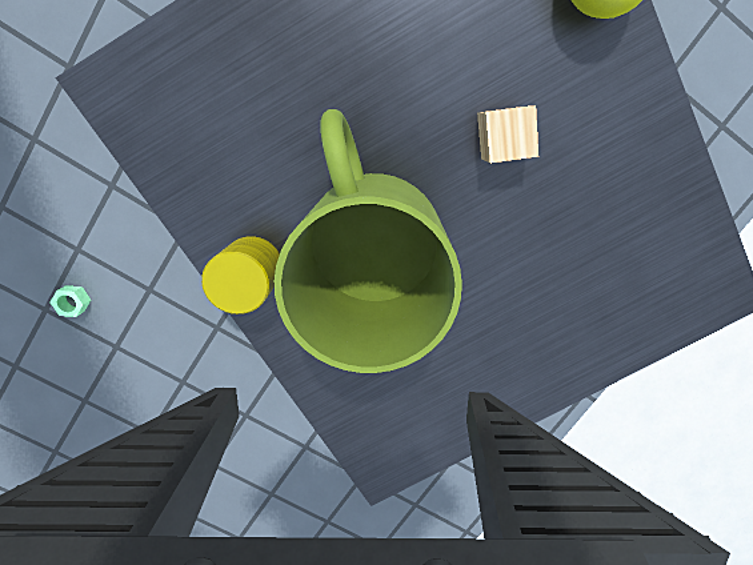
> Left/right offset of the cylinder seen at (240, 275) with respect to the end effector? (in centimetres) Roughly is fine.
left: 7 centimetres
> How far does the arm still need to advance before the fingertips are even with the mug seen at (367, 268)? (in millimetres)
approximately 170 millimetres
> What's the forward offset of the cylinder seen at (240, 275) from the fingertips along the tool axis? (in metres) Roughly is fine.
approximately 0.14 metres
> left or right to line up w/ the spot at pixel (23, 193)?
left
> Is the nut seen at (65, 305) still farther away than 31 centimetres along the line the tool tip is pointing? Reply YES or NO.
NO
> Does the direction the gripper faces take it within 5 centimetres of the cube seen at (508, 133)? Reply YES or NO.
NO
